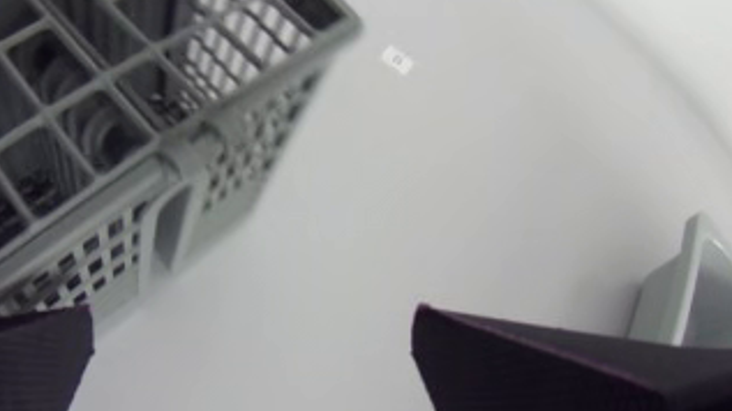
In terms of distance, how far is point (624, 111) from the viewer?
398mm

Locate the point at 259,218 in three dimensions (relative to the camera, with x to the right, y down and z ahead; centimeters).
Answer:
(-4.7, 0.6, 22.9)

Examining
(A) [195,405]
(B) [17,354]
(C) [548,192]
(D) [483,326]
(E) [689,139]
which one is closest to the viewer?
(B) [17,354]

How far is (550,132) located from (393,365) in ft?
0.653

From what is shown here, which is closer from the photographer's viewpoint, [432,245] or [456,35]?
[432,245]

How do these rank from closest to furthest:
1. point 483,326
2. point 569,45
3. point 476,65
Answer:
point 483,326 < point 476,65 < point 569,45

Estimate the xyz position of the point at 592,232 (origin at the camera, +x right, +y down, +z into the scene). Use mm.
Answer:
(146, 18, 315)

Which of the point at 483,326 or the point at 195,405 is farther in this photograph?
the point at 195,405

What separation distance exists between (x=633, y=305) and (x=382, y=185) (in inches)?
7.39

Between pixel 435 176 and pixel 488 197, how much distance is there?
35 mm

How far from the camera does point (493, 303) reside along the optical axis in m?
0.260

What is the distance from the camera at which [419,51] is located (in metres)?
0.321

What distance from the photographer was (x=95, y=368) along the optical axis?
0.569ft

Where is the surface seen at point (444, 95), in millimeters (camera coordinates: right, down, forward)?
(49, -65, 311)

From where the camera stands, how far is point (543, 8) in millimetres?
416

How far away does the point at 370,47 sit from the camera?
1.000 ft

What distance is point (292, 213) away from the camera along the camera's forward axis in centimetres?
23.6

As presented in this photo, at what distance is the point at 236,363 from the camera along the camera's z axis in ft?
0.648

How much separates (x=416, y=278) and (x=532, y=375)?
18.0cm

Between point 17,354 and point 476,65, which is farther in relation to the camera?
point 476,65

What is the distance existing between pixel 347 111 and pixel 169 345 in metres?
0.150

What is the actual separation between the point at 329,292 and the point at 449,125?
0.423 feet

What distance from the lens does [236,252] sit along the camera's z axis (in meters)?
0.217
